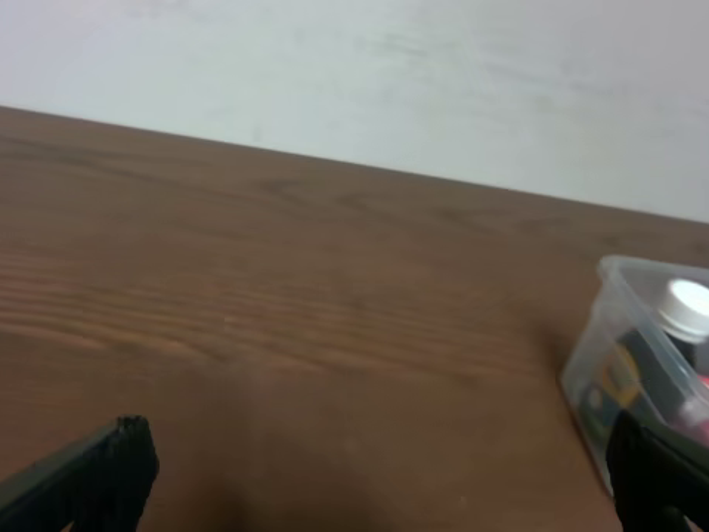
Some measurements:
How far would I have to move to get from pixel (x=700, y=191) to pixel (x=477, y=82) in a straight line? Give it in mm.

357 millimetres.

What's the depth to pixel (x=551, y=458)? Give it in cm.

28.5 centimetres.

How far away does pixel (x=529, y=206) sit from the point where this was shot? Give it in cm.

59.0 centimetres.

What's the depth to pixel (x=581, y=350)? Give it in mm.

315 millimetres.

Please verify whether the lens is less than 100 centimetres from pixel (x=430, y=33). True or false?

True.

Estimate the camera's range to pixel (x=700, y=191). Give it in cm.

63.2 centimetres.

